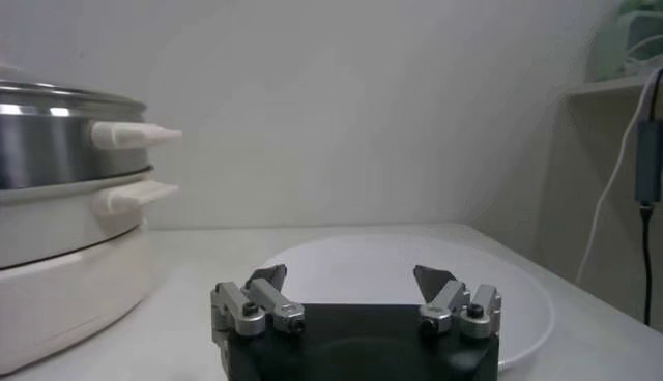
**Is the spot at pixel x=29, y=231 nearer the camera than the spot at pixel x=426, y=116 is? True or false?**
true

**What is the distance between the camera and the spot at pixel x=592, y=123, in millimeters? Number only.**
760

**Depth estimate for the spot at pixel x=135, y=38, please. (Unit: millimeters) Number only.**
618

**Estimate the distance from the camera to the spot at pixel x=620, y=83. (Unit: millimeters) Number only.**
630

